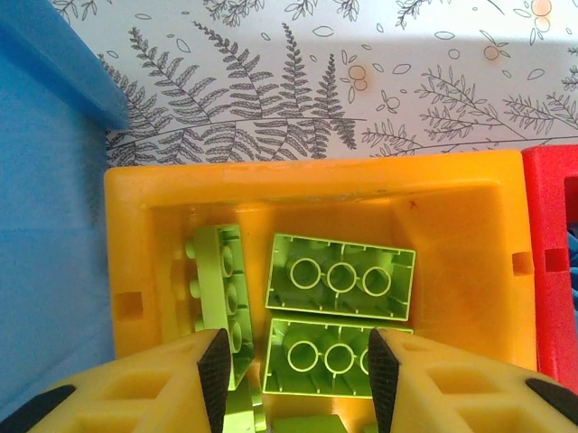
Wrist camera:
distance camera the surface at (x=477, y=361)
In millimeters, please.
70
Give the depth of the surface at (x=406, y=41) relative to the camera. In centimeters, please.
18.5
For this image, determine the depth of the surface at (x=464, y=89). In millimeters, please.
189
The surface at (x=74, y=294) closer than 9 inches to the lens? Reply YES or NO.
YES
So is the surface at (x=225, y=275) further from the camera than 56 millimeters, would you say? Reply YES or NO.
YES
